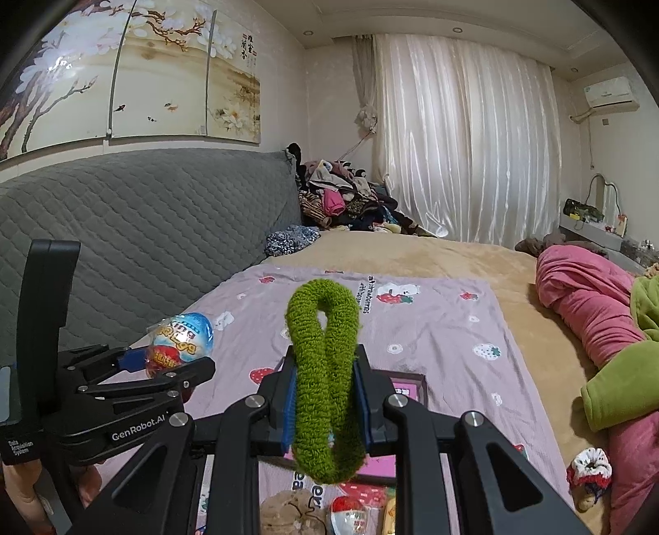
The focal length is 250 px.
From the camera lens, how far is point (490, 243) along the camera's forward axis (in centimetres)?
228.2

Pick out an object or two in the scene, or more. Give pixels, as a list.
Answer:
- folded green hair band [323, 371]

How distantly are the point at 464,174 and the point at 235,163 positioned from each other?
211.5cm

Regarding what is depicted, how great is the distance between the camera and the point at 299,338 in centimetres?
10.6

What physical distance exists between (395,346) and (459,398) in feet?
0.667

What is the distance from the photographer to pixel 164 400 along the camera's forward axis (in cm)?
10.2

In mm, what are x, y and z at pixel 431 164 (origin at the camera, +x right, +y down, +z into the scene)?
(1017, -1206, 2110)

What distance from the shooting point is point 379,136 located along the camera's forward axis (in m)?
2.218

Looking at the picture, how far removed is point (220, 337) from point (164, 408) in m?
0.575

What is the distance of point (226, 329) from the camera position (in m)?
0.667

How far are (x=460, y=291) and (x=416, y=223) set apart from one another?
1.483m

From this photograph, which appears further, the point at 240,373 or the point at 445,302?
the point at 445,302

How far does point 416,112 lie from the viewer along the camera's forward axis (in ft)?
6.368

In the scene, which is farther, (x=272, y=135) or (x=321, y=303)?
(x=272, y=135)

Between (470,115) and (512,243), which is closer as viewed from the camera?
(470,115)

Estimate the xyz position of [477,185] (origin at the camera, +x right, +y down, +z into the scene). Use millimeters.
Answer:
(1521, -1038, 2081)

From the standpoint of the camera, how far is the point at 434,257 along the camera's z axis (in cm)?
117.8

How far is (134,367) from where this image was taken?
0.156 meters
